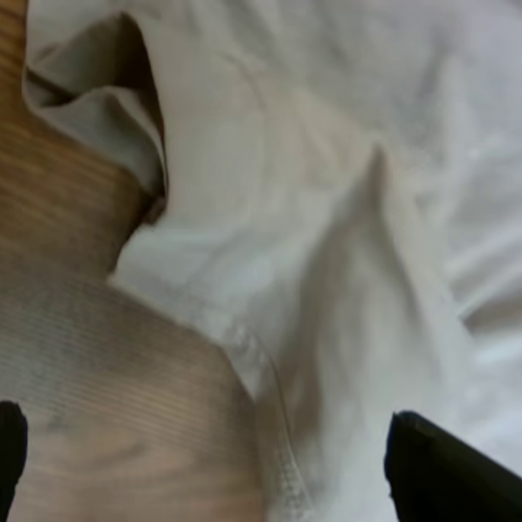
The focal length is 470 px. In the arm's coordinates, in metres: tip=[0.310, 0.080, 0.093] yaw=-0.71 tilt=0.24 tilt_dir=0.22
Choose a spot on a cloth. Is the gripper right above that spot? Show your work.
Cloth: at (402, 151)
Where the gripper would land: (170, 282)
Offset right in the image ≈ 0.095 m
Offset up in the image ≈ 0.052 m
Image right, in the arm's axes = (cos(yaw), sin(yaw)) = (cos(-0.71), sin(-0.71)) = (0.758, -0.652)
Image up, in the arm's axes = (-sin(yaw), cos(yaw)) = (0.652, 0.758)
Move = offset right × image right + offset up × image up = 0.095 × (0.758, -0.652) + 0.052 × (0.652, 0.758) = (0.106, -0.023) m
Goal = tip + move = (0.310, 0.080) + (0.106, -0.023) = (0.416, 0.057) m
Length of the move = √(0.106² + (-0.023)²) = 0.108 m
Lined up (within 0.02 m)? 0.108 ≥ 0.02, so no
